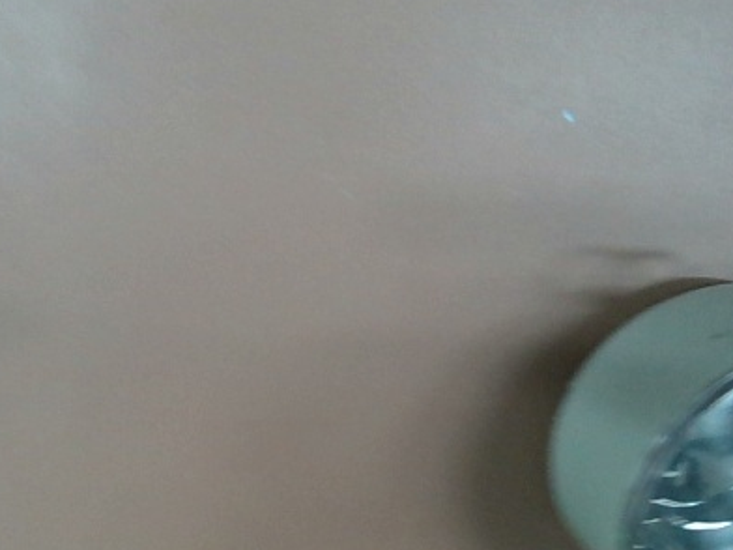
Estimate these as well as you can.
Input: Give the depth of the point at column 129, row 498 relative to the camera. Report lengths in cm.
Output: ~54.7 centimetres
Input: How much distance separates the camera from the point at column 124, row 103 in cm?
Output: ~48.5 centimetres
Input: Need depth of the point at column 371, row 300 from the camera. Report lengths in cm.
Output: ~53.7 centimetres
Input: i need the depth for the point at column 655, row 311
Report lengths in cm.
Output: ~53.4 centimetres
